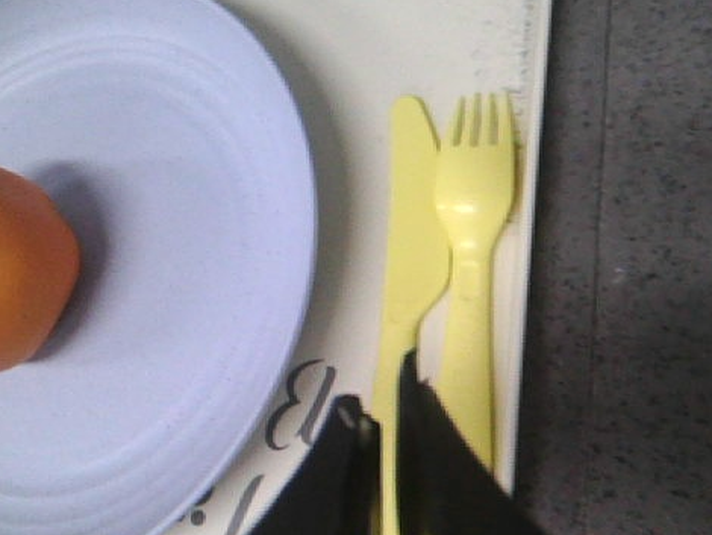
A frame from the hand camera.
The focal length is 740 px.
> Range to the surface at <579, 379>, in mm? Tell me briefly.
In camera coordinates, the surface at <579, 379> has a depth of 223 millimetres.
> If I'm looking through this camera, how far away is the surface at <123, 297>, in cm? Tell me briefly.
The depth of the surface at <123, 297> is 27.6 centimetres.
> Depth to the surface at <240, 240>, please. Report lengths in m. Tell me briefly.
From the lens, the surface at <240, 240> is about 0.266 metres away.
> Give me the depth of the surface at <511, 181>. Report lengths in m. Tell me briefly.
The surface at <511, 181> sits 0.232 metres from the camera.
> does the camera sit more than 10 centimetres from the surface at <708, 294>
yes
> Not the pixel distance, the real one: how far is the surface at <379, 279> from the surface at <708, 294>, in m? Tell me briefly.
The surface at <379, 279> and the surface at <708, 294> are 0.099 metres apart.
